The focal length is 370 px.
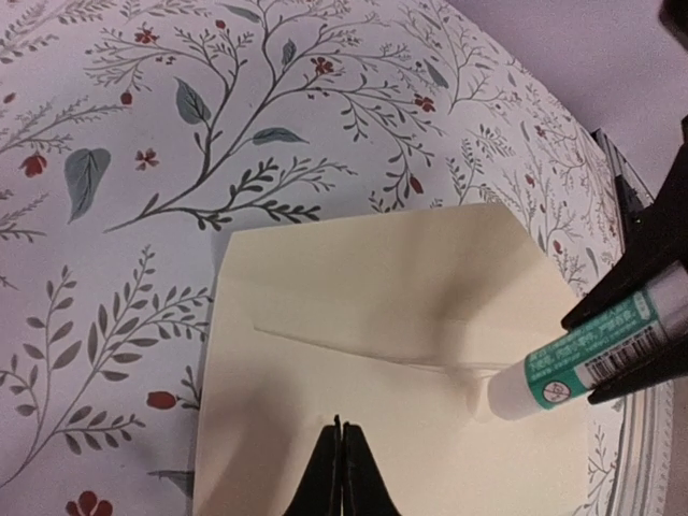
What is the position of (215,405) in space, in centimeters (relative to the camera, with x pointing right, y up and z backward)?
(-4.1, -5.0, -10.7)

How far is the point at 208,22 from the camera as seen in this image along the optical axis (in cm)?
18.0

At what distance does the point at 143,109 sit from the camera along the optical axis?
140 millimetres

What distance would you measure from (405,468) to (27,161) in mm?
192

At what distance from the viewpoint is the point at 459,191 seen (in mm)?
208

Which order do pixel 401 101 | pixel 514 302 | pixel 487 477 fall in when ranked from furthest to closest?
pixel 401 101 > pixel 514 302 > pixel 487 477

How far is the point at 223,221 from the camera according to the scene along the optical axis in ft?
0.448

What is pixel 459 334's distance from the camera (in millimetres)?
163

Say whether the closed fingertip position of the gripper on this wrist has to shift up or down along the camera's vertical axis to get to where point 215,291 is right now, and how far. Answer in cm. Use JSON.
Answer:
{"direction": "up", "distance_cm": 3.8}

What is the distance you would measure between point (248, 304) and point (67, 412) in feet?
0.243

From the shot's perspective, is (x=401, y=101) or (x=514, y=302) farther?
(x=401, y=101)

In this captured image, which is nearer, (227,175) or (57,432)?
(57,432)

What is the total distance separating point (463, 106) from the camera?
257mm

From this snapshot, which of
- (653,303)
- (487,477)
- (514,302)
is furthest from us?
(514,302)

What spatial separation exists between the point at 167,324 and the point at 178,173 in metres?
0.061

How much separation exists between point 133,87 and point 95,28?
0.197 feet

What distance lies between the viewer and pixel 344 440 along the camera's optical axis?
3.24 inches

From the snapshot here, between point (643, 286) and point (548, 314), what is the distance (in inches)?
4.25

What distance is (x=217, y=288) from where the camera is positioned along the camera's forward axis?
123 millimetres

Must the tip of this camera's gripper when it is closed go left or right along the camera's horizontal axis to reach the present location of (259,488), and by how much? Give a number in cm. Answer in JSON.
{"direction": "left", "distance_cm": 2.7}

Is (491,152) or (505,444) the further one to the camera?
(491,152)

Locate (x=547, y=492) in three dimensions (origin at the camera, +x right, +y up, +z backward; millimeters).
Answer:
(112, -130, -148)

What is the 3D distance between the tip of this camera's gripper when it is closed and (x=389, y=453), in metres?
0.039

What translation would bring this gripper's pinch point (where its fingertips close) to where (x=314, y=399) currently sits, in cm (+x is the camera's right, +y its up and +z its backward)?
(-1.0, 0.0, -2.8)

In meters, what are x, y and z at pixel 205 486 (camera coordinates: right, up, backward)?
(-0.043, -0.074, -0.095)

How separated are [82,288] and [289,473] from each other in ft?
0.309

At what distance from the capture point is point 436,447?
0.130 metres
